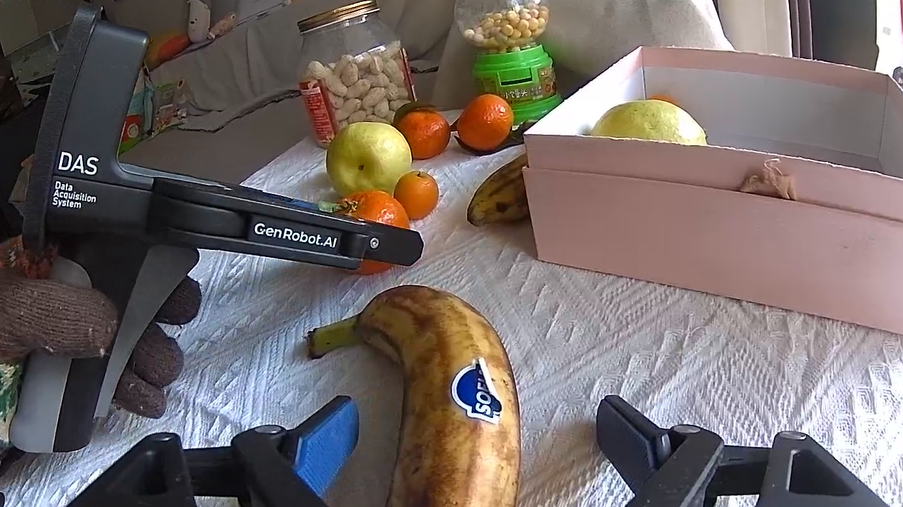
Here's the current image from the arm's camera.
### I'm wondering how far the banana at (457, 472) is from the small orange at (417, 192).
20.4 cm

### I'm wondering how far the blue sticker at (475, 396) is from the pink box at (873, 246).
15.3 cm

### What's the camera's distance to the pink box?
13.4 cm

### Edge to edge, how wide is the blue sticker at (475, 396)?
1.2 cm

